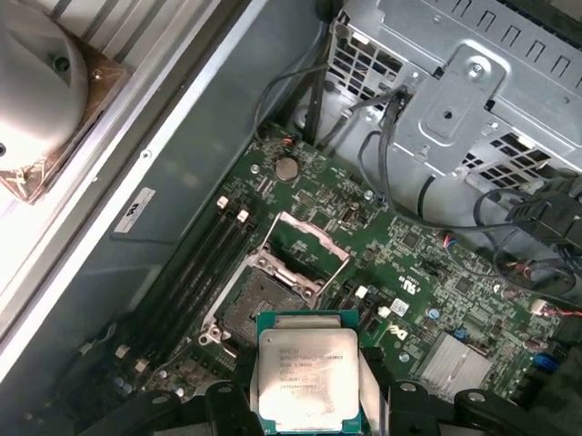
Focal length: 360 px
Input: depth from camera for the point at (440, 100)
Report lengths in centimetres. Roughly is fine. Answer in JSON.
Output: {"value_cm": 23}
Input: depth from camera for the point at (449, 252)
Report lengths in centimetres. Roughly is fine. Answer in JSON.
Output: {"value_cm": 31}
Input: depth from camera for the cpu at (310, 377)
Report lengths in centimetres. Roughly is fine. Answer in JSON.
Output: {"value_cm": 15}
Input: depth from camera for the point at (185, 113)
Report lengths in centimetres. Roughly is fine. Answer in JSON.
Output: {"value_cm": 17}
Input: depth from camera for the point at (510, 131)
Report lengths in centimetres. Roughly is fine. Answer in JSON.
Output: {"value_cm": 24}
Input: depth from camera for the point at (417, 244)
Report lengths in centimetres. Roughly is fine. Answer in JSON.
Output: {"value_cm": 31}
